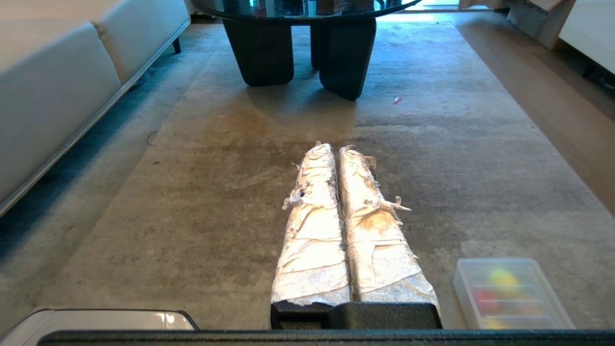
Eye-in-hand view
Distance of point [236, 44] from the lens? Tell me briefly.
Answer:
The distance between the lens and point [236, 44] is 1.37 metres.
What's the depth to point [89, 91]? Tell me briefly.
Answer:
Point [89, 91] is at a depth of 1.05 metres.
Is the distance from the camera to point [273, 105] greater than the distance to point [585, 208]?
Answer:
yes
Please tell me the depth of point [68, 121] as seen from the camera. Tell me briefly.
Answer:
The depth of point [68, 121] is 0.98 metres.
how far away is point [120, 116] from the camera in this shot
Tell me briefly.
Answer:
The distance from the camera to point [120, 116] is 1.37 metres.
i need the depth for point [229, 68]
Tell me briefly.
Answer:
The camera is separated from point [229, 68] by 1.69 metres.
